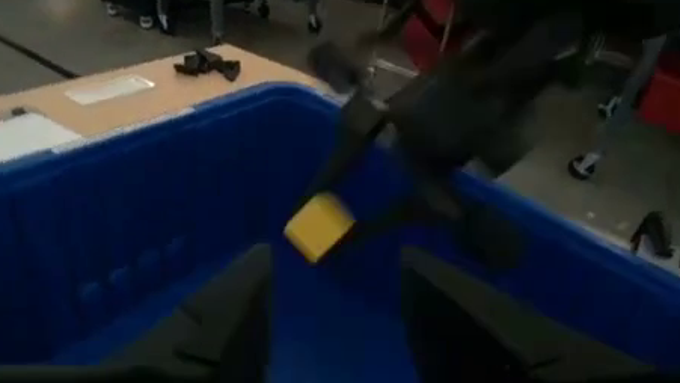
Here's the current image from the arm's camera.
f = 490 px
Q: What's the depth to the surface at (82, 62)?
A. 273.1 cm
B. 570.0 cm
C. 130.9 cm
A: A
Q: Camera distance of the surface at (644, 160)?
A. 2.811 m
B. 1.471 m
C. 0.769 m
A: A
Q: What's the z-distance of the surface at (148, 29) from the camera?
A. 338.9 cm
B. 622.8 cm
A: A
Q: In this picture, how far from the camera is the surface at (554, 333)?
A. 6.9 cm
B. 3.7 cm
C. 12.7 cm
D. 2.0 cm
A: A
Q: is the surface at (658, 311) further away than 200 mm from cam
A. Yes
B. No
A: A
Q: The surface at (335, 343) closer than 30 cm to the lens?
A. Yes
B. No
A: B
